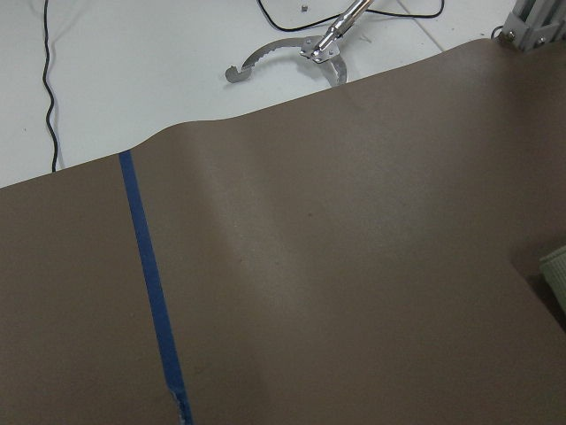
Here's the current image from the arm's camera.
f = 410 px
[request] The spot at (256, 108) and the spot at (117, 213): which is further from the camera?
[reply] The spot at (256, 108).
[request] The spot at (218, 173) and the spot at (522, 311): which is further from the camera?
[reply] The spot at (218, 173).
[request] The spot at (176, 354) and the spot at (207, 161): which is further from the camera?
[reply] The spot at (207, 161).
[request] Check whether the distance from the camera to the spot at (523, 363) exceeds 200 mm. Yes or no?
[reply] Yes.
[request] Please estimate how far the spot at (218, 173) lies from the spot at (117, 213).
[reply] 83 mm.
[request] Work out how far the spot at (256, 108) is from the spot at (176, 354).
[reply] 337 mm.
